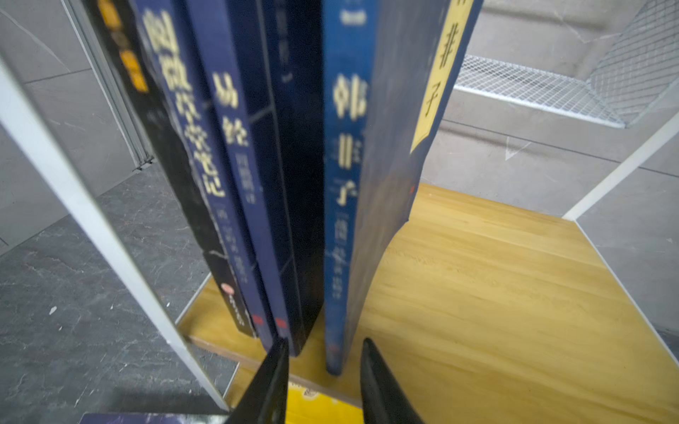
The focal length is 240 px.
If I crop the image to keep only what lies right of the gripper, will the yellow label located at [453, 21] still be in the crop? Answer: yes
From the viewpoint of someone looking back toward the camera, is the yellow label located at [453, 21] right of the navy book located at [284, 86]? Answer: no
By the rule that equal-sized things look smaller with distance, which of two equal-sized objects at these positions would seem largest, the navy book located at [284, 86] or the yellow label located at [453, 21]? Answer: the navy book
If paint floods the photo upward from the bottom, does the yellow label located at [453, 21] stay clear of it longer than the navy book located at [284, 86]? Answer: yes
